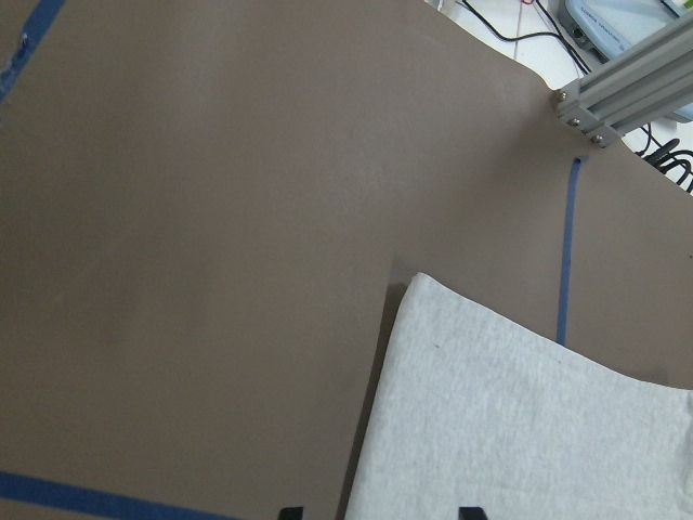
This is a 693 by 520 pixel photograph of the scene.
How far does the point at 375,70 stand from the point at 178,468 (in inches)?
11.27

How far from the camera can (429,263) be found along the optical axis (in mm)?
347

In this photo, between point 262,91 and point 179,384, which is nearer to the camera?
point 179,384

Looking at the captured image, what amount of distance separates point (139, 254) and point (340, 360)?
0.125 m

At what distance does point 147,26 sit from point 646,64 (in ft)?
1.170

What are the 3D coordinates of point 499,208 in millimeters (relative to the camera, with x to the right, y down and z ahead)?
(119, -43, 394)

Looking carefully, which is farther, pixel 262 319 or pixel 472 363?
pixel 472 363

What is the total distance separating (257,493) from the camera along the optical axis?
10.04 inches

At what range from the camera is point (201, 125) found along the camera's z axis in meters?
0.289

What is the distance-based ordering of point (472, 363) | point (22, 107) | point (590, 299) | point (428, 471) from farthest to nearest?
point (590, 299) > point (472, 363) > point (428, 471) > point (22, 107)

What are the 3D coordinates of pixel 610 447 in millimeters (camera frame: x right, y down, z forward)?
(204, 143, 390)

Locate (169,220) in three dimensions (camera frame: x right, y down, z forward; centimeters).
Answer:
(-9.4, -2.3, 26.7)

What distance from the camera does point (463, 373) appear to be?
1.105 ft

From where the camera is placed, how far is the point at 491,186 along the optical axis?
1.296 ft

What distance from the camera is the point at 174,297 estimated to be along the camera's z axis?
25.9cm

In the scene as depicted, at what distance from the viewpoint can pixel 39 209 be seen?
23.8 centimetres

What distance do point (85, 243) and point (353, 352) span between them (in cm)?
15.6

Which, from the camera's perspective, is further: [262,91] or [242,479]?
[262,91]

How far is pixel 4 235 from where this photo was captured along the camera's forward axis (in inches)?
9.01

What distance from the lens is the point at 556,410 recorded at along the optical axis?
370 millimetres

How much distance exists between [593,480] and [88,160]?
39.8cm

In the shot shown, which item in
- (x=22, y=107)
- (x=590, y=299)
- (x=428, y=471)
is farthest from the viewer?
(x=590, y=299)

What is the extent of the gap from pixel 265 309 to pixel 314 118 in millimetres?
131
